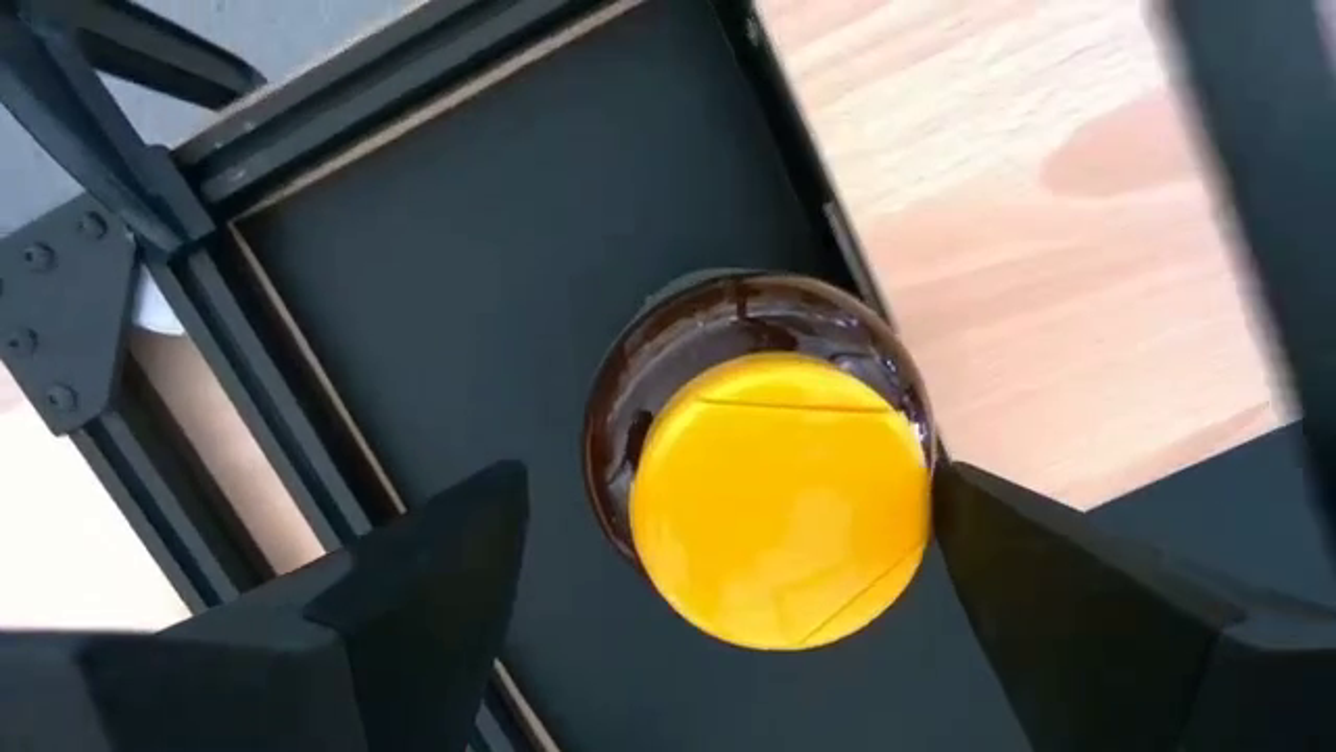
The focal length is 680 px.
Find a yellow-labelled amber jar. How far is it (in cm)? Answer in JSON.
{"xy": [762, 441], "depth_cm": 10.5}
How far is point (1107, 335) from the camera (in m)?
0.181
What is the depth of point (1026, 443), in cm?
18.6
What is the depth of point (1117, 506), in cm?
23.8
